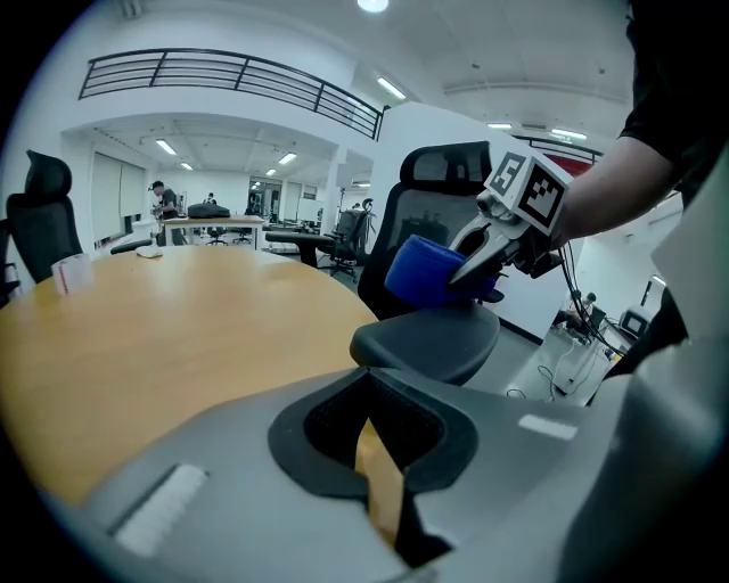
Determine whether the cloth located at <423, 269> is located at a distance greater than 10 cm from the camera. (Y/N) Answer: Y
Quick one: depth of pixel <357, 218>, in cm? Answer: Close to 306.2 cm.
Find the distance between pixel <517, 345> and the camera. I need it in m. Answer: 1.811 m.
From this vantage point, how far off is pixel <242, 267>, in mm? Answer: 392 mm.
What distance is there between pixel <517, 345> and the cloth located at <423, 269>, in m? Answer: Looks like 2.658 m.
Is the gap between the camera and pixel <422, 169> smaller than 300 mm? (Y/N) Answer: N
